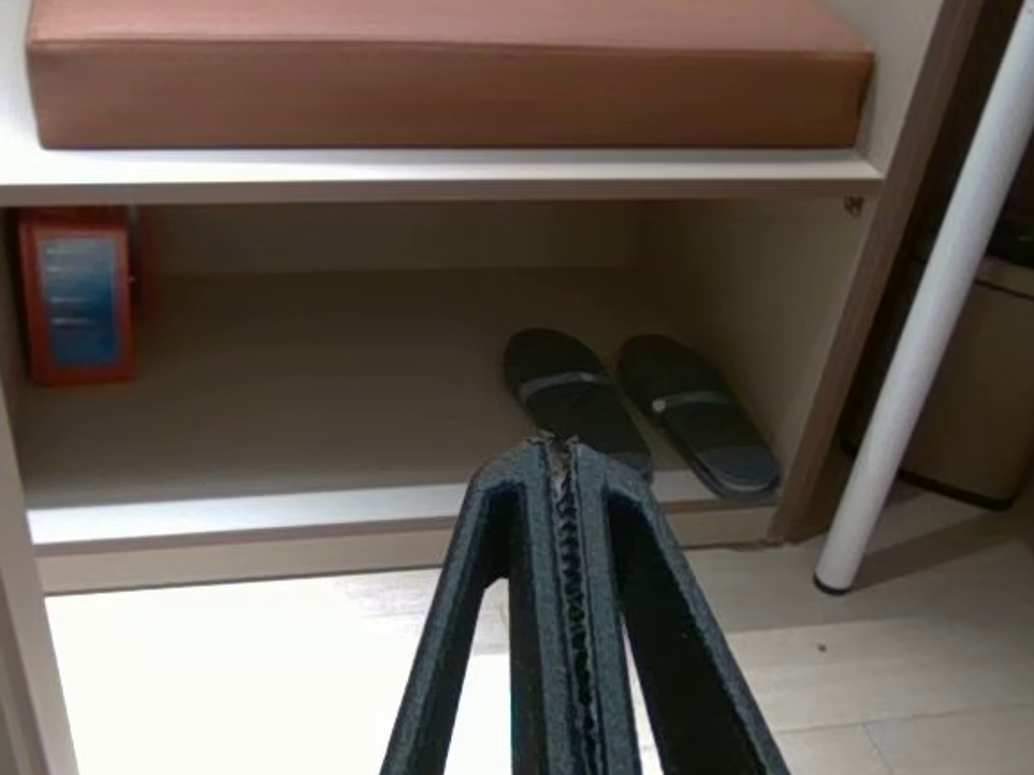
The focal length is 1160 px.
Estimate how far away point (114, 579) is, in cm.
117.4
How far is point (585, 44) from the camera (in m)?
0.937
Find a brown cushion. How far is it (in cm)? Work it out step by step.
Location: (439, 17)
Edges: (29, 19), (840, 19)
Size in pixels = 840 − 29 = 811 px
Real size ≈ 69.4 cm
Depth = focal length × real size / size in pixels = 1160 × 69.4 / 811 = 99.3 cm
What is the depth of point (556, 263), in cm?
152.7
